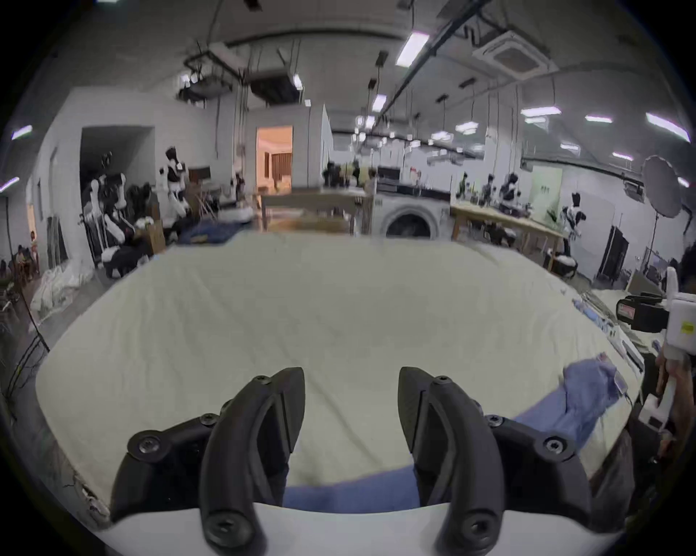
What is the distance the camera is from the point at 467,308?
47.3cm

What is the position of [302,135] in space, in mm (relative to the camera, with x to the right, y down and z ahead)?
(-1324, -4123, 4932)

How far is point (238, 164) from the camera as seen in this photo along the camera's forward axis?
479.7cm

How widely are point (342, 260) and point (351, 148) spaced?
7721mm

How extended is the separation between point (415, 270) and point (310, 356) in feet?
1.54

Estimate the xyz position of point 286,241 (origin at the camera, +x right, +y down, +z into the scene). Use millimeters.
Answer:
(-265, -162, 861)

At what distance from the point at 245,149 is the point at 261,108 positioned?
1.36m

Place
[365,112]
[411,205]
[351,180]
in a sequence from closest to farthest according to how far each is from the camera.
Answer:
[411,205] → [351,180] → [365,112]

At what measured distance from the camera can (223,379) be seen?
0.25 m

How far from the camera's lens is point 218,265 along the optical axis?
59.0 cm

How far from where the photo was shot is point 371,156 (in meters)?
6.81

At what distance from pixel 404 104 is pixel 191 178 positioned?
24.792 ft

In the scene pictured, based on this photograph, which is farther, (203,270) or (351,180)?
(351,180)

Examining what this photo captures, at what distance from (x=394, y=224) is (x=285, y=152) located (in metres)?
5.51

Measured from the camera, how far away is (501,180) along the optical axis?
4752 mm

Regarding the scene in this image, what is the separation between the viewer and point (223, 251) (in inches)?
27.72

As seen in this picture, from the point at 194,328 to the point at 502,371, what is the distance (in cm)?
60.4

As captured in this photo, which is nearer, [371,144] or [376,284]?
[376,284]

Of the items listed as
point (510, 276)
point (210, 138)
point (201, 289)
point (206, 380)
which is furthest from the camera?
point (210, 138)

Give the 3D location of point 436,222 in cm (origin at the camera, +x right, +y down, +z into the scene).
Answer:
(66.3, -42.3, 141.7)

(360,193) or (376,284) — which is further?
(360,193)

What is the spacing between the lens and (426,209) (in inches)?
53.58

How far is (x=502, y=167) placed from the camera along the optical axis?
457.9cm
